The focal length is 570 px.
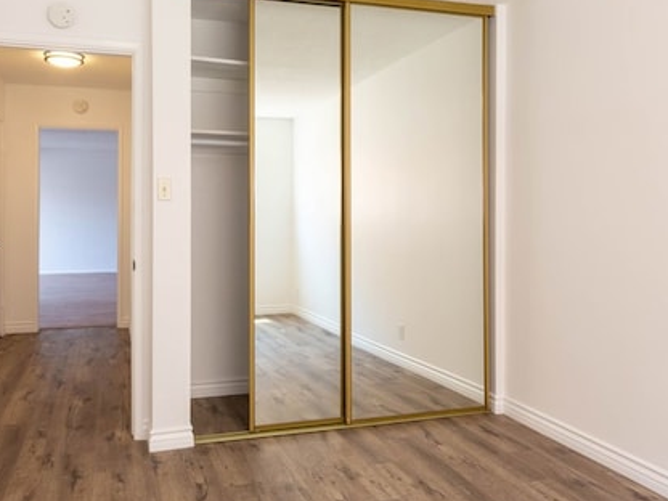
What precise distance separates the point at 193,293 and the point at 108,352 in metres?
1.87

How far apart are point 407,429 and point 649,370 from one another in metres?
1.22

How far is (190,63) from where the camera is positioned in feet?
9.24

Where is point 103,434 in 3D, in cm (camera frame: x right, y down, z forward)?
(-124, 99, 298)

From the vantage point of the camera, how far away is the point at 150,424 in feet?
9.50

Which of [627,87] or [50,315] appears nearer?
[627,87]

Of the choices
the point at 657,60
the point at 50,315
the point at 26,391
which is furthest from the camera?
the point at 50,315

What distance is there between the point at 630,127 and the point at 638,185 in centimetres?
27

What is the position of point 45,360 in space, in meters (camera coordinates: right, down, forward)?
(-2.38, 0.91, 4.50)

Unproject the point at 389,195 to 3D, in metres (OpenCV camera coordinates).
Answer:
(0.32, -0.33, 3.37)

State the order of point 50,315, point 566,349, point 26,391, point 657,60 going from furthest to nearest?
point 50,315
point 26,391
point 566,349
point 657,60

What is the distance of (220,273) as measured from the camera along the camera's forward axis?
357 cm

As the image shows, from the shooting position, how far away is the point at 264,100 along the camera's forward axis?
9.89 ft

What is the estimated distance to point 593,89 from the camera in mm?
2858

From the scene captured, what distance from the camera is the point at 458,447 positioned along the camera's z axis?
3003 millimetres

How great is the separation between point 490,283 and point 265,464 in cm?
172

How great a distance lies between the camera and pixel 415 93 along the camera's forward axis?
11.1 ft

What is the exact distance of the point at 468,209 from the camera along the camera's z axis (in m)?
3.50

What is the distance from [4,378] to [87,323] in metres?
2.24

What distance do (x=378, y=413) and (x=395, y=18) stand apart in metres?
2.29

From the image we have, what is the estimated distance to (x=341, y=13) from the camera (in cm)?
314

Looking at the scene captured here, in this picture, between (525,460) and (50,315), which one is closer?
(525,460)
